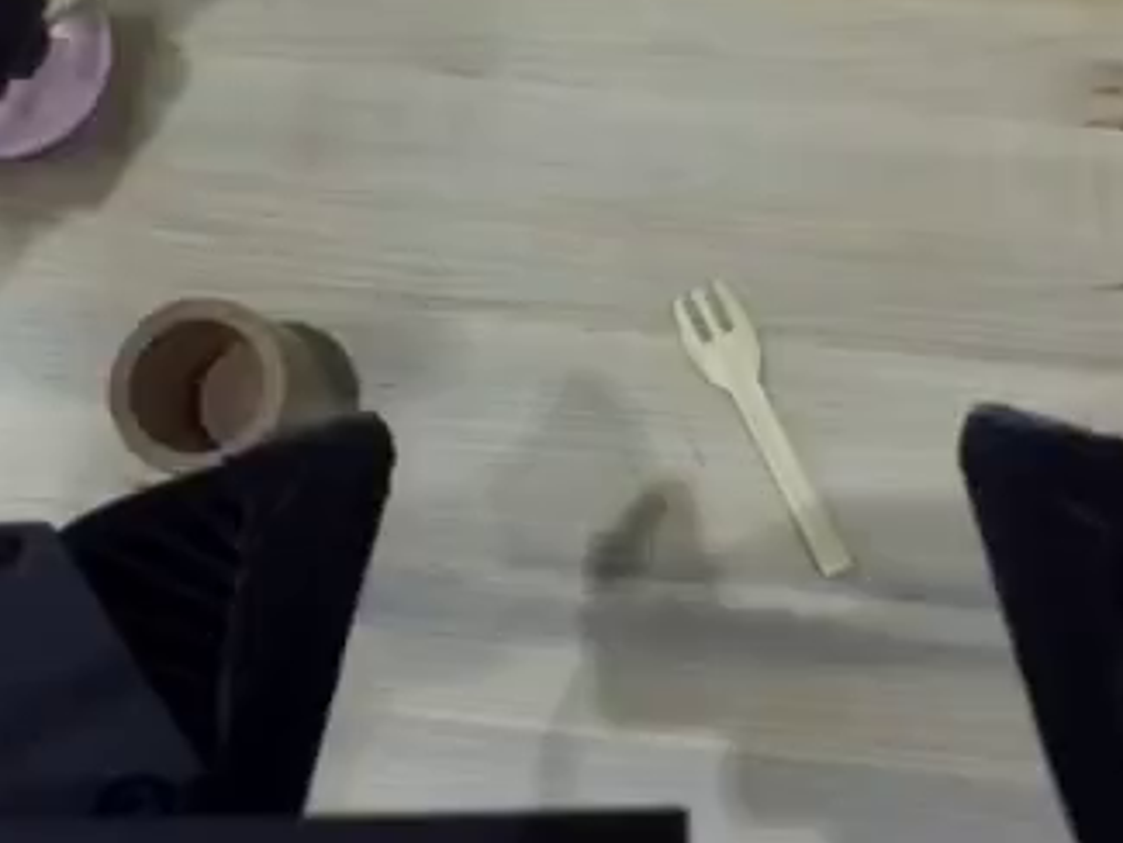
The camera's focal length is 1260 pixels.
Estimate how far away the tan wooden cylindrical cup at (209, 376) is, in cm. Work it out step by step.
Actual size ≈ 8.3 cm
Edge pixels: (113, 412), (327, 333)
Size in pixels = √((327 - 113)² + (412 - 333)²) = 228 px
Distance from the camera = focal length · actual size / size in pixels = 1260 · 8.3 / 228 = 45.9 cm
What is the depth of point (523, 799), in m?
0.439
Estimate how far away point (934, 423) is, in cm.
45.1
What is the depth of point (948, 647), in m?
0.440
